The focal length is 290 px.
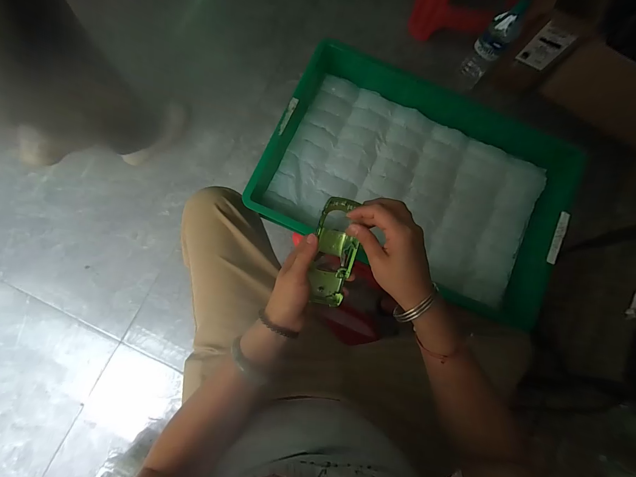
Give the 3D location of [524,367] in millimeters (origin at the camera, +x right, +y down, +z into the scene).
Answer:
(377, 235, 535)

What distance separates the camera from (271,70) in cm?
113.0

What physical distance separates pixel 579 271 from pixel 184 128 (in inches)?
45.68

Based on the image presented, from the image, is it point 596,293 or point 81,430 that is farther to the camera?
point 81,430

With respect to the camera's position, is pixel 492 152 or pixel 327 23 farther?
pixel 327 23

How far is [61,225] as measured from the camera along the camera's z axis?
988mm

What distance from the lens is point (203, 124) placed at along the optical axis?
1.04m

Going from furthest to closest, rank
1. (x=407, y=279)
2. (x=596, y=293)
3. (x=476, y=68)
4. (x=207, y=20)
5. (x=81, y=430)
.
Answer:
(x=207, y=20) > (x=476, y=68) > (x=81, y=430) > (x=596, y=293) > (x=407, y=279)

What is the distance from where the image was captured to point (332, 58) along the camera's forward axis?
2.030 ft

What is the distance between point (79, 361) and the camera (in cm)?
94.6

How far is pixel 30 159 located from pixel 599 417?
132.9cm

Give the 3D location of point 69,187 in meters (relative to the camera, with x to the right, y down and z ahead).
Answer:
(-0.838, -0.173, 0.992)

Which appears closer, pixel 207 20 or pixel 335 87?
pixel 335 87

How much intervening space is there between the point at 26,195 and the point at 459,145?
1339 millimetres

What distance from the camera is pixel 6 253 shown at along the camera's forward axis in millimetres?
973

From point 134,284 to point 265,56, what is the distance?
95.9cm

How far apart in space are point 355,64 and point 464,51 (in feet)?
2.50

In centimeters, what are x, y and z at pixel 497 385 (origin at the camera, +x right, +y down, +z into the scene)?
(34.4, 28.3, 56.4)

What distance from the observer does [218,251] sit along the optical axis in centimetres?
47.9

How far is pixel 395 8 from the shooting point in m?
1.18

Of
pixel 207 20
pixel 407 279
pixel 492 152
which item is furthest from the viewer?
pixel 207 20

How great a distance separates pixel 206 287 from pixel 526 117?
1.24 m

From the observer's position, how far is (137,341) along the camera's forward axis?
96.2 cm
